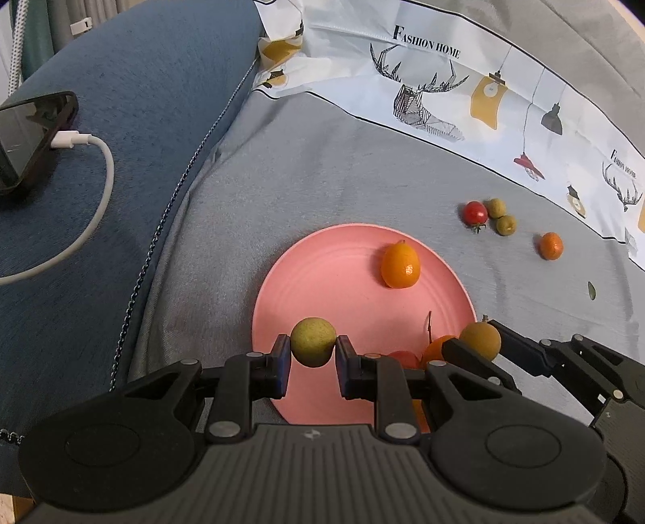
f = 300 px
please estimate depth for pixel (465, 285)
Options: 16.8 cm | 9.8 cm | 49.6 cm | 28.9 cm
28.9 cm
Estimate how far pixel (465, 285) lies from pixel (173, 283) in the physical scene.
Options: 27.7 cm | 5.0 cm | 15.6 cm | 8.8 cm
27.7 cm
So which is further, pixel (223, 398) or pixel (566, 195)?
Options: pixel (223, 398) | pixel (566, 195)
pixel (566, 195)
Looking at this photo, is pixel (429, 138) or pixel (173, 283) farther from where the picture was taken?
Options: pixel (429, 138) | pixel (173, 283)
pixel (429, 138)
